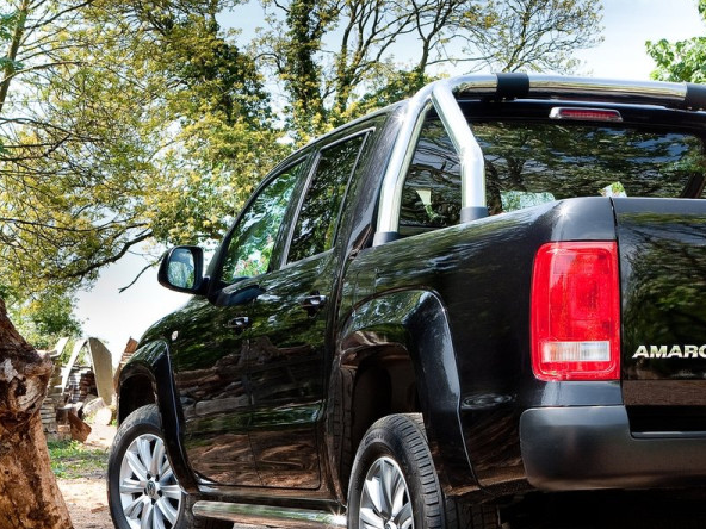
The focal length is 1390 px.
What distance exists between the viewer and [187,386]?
6.93 m

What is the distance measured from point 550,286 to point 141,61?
24746 millimetres

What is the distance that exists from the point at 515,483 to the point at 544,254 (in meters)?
0.72

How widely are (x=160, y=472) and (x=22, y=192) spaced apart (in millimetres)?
20040

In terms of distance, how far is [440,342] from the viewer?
4.57 metres

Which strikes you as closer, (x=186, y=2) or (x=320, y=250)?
(x=320, y=250)

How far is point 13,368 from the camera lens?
390cm

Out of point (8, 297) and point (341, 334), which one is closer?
point (341, 334)

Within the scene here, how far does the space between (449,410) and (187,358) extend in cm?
273

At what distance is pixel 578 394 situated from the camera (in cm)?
398

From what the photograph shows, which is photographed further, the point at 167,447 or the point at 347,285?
the point at 167,447

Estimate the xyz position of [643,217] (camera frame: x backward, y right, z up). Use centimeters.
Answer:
(-405, 85, 14)

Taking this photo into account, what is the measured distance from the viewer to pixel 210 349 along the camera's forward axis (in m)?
6.71

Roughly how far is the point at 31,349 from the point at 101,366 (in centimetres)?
1972

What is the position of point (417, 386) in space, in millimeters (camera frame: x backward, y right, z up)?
(-4724, 221, -416)

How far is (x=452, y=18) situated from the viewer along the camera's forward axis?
3341cm

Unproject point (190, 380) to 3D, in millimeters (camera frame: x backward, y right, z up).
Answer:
(-6906, -791, -570)

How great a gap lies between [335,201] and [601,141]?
115 cm

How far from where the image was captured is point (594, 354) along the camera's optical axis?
399cm

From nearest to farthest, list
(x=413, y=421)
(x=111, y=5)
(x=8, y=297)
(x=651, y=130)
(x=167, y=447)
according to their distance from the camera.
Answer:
(x=413, y=421)
(x=651, y=130)
(x=167, y=447)
(x=111, y=5)
(x=8, y=297)

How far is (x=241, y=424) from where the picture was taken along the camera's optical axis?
6.28 m

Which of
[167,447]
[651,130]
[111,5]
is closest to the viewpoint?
[651,130]

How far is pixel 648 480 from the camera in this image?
3972 millimetres
